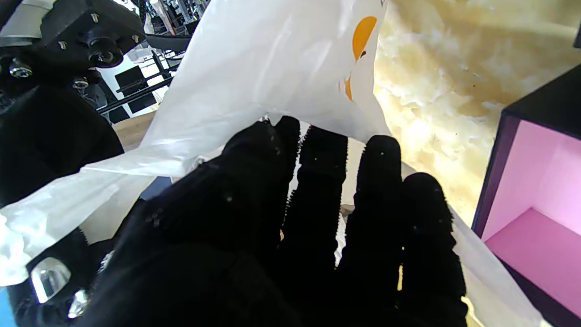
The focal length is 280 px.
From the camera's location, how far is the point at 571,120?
4.82 inches

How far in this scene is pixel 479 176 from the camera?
26.7 centimetres

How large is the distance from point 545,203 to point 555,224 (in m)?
0.016

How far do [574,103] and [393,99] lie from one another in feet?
0.650

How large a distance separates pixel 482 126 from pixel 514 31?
78mm

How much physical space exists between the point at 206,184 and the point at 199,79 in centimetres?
6.1

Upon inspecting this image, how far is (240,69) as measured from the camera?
0.114 metres

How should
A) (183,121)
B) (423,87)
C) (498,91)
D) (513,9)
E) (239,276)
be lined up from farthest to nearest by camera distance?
(423,87) > (498,91) > (513,9) > (183,121) > (239,276)

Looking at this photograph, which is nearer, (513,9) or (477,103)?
(513,9)

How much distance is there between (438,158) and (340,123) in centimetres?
21.9

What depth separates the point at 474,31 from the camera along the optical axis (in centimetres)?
21.0

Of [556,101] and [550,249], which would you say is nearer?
[556,101]

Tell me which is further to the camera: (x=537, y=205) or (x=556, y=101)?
(x=537, y=205)

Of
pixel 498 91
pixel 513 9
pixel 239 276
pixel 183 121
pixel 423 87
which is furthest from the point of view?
pixel 423 87

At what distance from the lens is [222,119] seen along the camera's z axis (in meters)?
0.115

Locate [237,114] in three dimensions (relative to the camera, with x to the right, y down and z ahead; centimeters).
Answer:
(-2.2, -2.0, 11.5)

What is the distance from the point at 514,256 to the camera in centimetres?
20.5

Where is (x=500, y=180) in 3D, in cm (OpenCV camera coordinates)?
(12.7, 1.0, 17.4)

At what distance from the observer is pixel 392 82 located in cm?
31.1

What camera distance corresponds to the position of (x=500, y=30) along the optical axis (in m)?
0.194

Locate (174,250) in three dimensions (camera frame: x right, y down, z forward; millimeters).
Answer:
(-23, 17, 56)

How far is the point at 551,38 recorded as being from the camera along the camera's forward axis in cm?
17.1

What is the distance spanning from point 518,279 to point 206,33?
0.241 m
